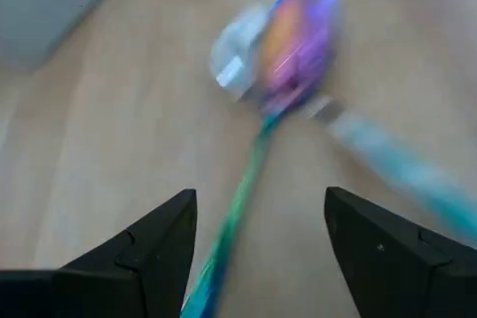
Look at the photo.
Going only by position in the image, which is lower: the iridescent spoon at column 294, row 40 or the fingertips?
the fingertips

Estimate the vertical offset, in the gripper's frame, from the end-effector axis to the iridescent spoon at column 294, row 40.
up: 4.9 centimetres

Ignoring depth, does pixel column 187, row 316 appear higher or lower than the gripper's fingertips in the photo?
lower

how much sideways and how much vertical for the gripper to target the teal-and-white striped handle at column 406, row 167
right: 5.5 centimetres and up: 0.6 centimetres

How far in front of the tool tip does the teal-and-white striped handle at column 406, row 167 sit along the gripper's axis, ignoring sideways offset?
1.1 centimetres

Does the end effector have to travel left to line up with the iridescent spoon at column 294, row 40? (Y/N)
N

